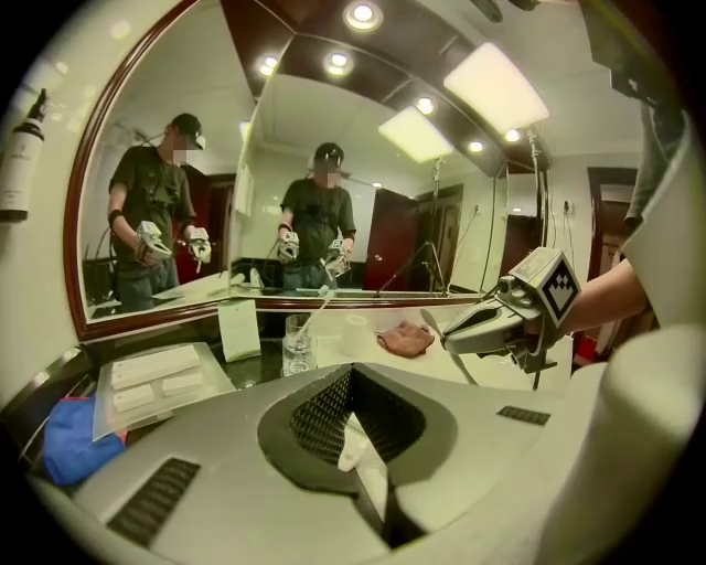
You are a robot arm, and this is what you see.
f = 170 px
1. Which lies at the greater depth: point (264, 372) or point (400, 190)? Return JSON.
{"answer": "point (400, 190)"}
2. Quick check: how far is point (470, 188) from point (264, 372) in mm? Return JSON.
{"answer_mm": 2136}
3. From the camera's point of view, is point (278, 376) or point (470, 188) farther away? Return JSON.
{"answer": "point (470, 188)"}
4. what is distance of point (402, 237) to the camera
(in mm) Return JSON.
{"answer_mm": 2143}
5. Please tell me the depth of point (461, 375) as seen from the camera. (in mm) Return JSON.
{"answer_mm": 380}
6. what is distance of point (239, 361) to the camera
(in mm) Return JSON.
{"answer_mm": 344}
